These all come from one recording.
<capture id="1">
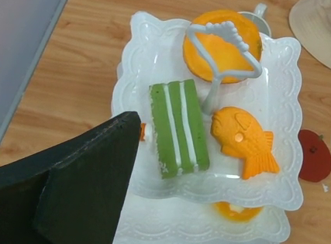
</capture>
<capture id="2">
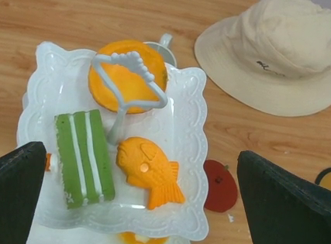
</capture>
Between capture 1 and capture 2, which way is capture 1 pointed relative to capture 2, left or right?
left
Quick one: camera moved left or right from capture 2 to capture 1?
left
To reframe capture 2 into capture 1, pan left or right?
left
